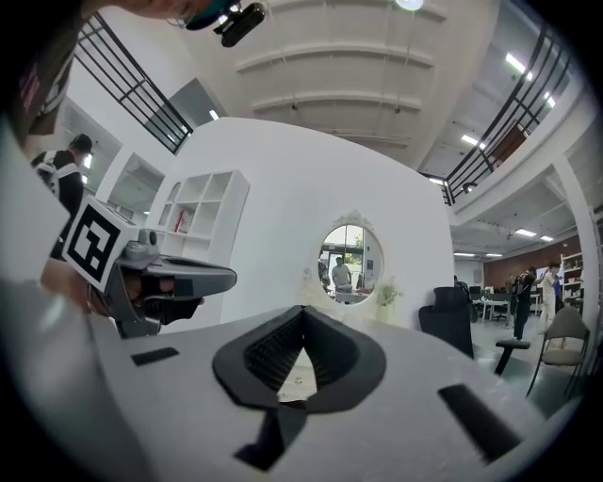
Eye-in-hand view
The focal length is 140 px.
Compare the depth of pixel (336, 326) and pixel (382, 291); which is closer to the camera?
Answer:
pixel (336, 326)
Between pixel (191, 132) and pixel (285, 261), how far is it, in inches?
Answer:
154.4
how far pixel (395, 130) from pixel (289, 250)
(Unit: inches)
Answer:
220.3
